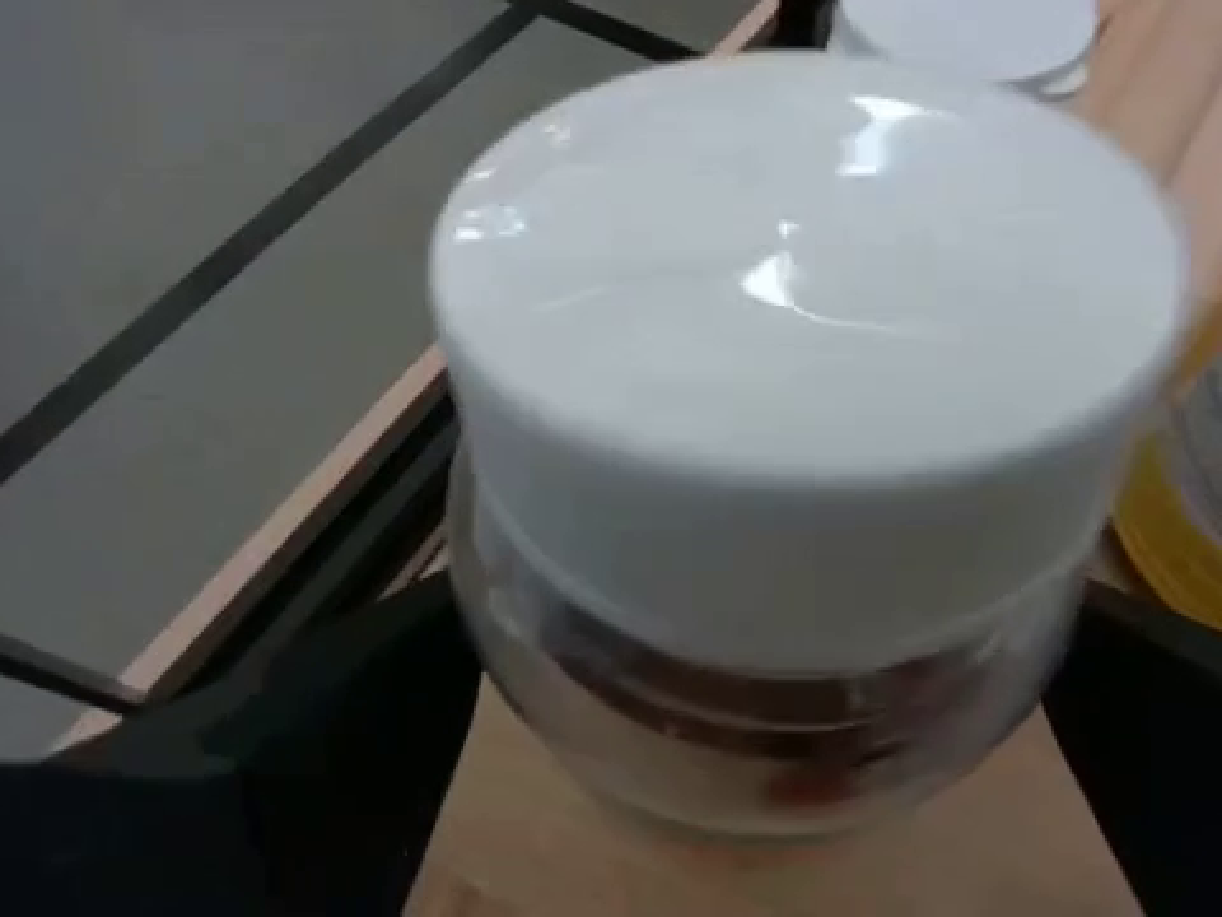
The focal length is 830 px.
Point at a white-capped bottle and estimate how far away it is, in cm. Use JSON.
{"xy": [795, 434], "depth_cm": 5.5}
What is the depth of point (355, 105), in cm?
157.6
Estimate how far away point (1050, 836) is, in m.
0.145
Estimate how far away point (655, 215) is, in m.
0.065
